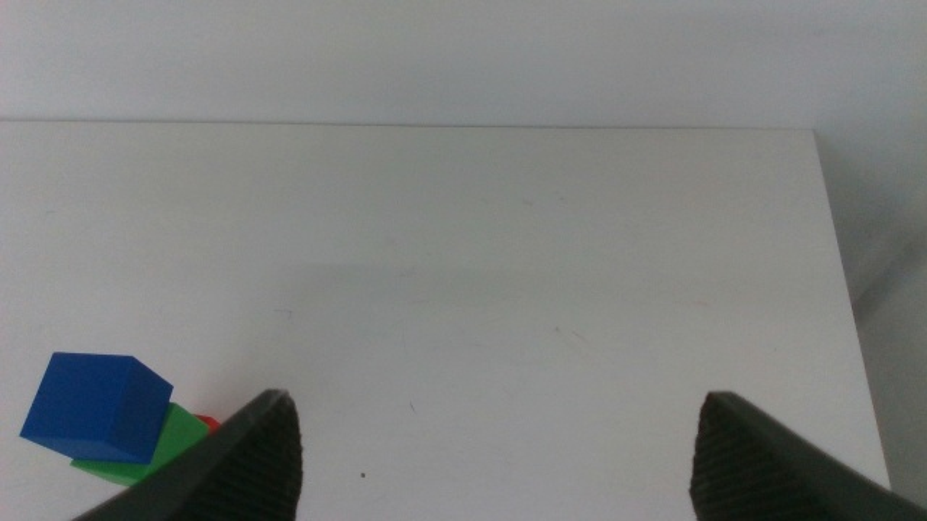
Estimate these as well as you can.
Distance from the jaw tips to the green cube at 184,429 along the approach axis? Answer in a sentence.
The green cube at 184,429 is 0.261 meters ahead.
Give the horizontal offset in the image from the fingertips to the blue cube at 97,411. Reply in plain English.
0.216 meters left to line up with the blue cube at 97,411.
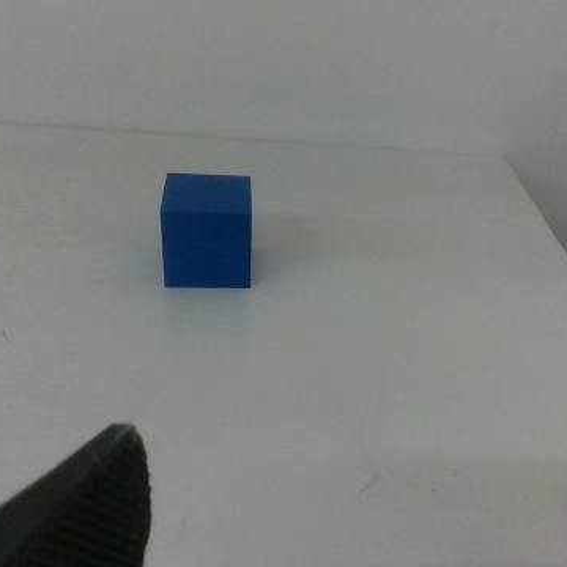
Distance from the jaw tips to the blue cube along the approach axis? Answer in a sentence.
The blue cube is 0.296 meters ahead.
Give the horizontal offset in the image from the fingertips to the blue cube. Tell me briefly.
0.077 meters left to line up with the blue cube.
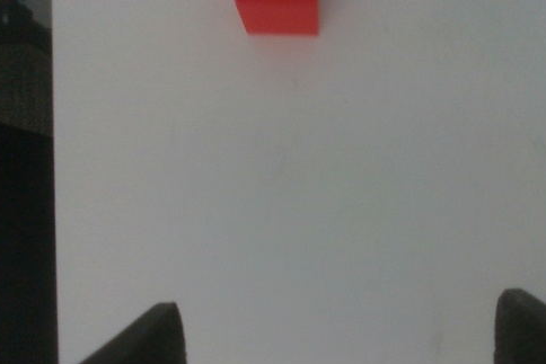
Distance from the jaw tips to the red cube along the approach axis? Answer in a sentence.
The red cube is 0.246 meters ahead.
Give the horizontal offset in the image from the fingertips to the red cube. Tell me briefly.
0.039 meters left to line up with the red cube.
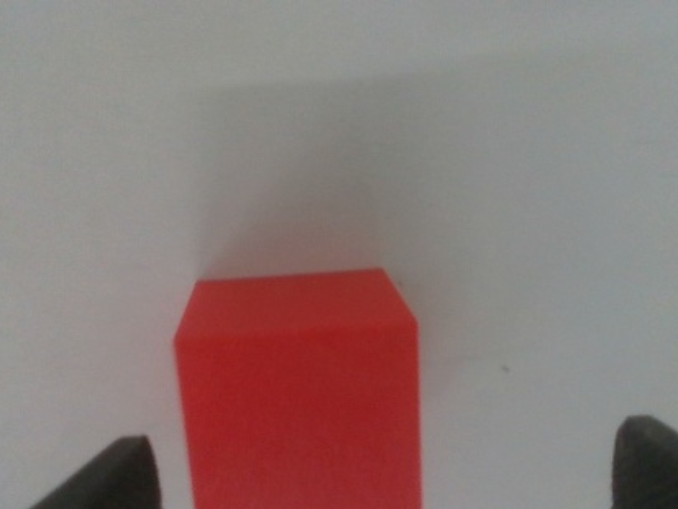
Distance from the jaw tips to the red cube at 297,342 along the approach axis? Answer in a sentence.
The red cube is 0.026 meters ahead.
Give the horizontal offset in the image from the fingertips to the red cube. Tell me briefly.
0.018 meters left to line up with the red cube.
